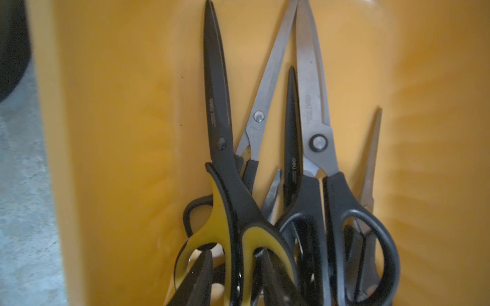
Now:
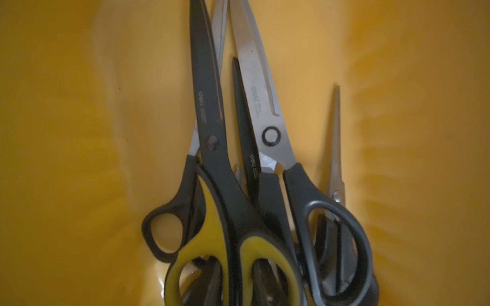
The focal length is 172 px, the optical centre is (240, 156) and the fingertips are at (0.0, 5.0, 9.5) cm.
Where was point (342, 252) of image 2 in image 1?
[364, 264]
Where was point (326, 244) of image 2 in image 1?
[351, 254]
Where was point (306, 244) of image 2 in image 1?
[338, 248]
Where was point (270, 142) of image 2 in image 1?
[317, 148]
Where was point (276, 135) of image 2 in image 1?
[323, 143]
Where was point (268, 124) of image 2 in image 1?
[316, 132]
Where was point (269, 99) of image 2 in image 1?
[321, 109]
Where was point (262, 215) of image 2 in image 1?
[300, 216]
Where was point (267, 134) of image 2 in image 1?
[315, 141]
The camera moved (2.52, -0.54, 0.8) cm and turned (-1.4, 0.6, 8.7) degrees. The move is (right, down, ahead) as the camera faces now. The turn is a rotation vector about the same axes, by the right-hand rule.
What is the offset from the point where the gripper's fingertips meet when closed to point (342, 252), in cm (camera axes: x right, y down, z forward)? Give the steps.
In image 1: (364, 264)
Lens distortion: small
Without the rotation = (364, 264) rotated by (1.4, -0.6, -8.7) degrees = (374, 238)
Parallax in x = 374 - 342 = 32 px
Pixels from centre = 374 - 240 = 134 px
Depth = (focal length * move right - pixels from centre * move ahead) / parallax = (172 * 2.52 - 134 * 0.8) / 32 = (433.44 - 107.2) / 32 = 326.24 / 32 = 10.2 cm
Right of the camera ~ 6.1 cm
Down from the camera ~ 5.4 cm
Offset = (right, down, depth) - fingertips = (6.1, 5.4, 10.2) - (0.0, 5.0, 9.5) = (6.1, 0.4, 0.7) cm
Is that point where the fingertips would close? no
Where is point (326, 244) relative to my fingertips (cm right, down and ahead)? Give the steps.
In image 1: (351, 254)
Lens distortion: small
Without the rotation = (351, 254) rotated by (1.4, -0.6, -8.7) degrees = (360, 231)
Parallax in x = 360 - 326 = 34 px
Pixels from centre = 360 - 240 = 120 px
Depth = (focal length * move right - pixels from centre * move ahead) / parallax = (172 * 2.52 - 120 * 0.8) / 34 = (433.44 - 96) / 34 = 337.44 / 34 = 9.9 cm
Right of the camera ~ 5.0 cm
Down from the camera ~ 4.8 cm
Offset = (right, down, depth) - fingertips = (5.0, 4.8, 9.9) - (0.0, 5.0, 9.5) = (5.0, -0.2, 0.4) cm
Is that point where the fingertips would close? maybe
